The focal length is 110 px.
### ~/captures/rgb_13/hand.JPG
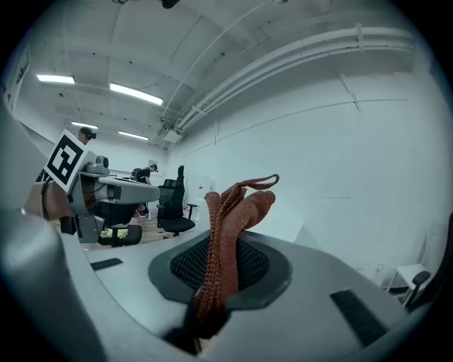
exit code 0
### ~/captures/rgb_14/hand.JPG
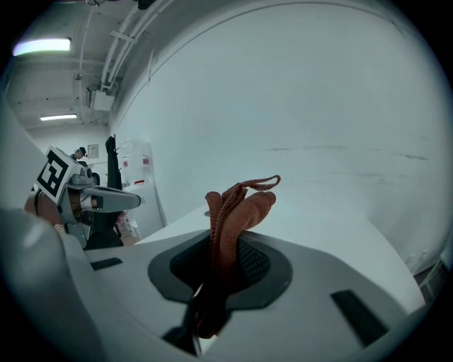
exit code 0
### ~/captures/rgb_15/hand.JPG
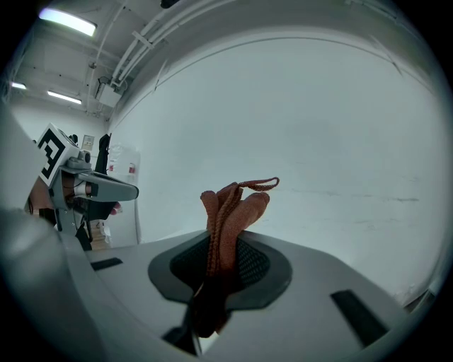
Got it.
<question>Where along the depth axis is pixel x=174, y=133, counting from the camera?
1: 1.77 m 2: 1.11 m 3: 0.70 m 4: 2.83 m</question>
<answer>3: 0.70 m</answer>
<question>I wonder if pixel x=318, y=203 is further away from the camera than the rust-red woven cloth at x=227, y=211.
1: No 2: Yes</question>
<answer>2: Yes</answer>
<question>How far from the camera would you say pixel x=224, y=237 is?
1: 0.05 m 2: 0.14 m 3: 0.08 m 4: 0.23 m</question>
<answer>3: 0.08 m</answer>
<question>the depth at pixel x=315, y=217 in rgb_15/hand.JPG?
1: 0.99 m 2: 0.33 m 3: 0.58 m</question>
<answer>2: 0.33 m</answer>
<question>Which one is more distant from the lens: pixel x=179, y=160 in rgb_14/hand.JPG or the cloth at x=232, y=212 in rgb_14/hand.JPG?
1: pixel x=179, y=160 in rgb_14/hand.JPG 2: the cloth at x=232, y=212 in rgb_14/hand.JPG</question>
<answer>1: pixel x=179, y=160 in rgb_14/hand.JPG</answer>
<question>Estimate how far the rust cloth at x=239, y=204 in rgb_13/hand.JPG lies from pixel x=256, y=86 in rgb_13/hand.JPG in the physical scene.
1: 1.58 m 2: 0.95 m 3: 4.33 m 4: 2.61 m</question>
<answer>4: 2.61 m</answer>
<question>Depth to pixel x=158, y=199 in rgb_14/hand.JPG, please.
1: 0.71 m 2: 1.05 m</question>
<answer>2: 1.05 m</answer>
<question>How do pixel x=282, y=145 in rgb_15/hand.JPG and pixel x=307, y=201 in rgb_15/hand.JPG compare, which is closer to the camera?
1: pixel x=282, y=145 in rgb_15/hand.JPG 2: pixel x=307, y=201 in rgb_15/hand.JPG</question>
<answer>2: pixel x=307, y=201 in rgb_15/hand.JPG</answer>
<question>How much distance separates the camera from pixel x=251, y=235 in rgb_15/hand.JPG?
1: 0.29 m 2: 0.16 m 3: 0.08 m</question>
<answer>3: 0.08 m</answer>
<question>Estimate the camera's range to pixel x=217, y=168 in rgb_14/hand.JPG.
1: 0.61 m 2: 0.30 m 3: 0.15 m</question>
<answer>1: 0.61 m</answer>
